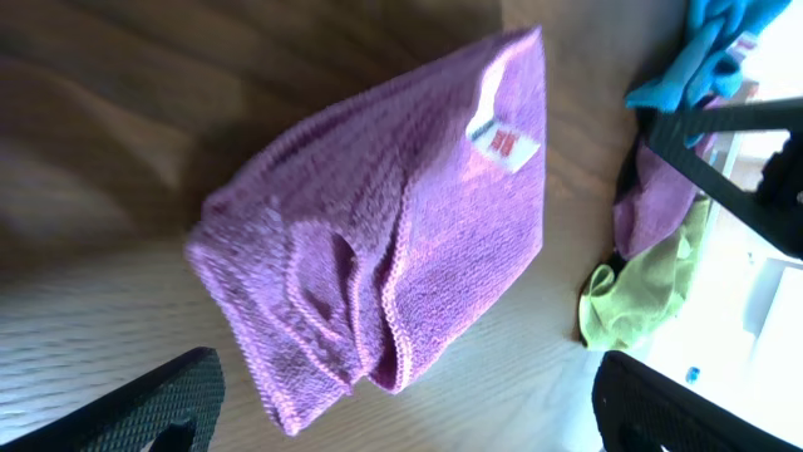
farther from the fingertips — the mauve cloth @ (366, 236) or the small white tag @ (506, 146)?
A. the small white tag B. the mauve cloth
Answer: A
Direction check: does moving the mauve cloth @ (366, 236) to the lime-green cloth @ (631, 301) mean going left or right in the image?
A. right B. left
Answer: A
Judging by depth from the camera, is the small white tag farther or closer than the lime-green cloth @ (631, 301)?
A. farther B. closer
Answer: B
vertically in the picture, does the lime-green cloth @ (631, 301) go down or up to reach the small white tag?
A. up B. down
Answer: A
